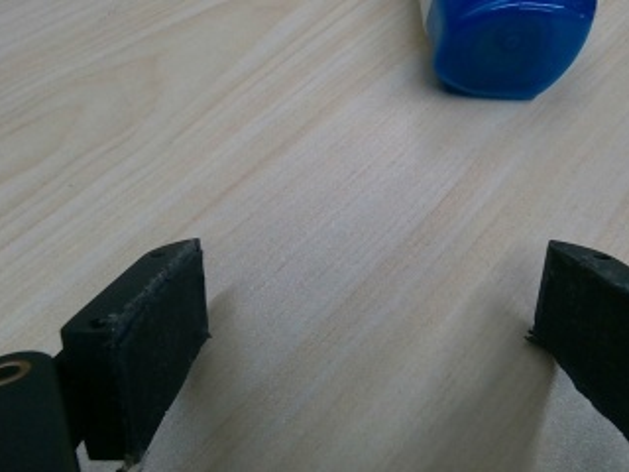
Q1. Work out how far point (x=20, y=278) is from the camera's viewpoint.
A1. 115mm.

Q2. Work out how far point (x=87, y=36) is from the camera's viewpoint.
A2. 159mm.

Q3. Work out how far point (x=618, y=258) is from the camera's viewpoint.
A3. 111mm.

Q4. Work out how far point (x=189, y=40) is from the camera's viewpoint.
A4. 157mm.

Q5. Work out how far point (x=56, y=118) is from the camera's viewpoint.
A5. 141mm.

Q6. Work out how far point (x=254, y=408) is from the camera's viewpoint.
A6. 97mm.

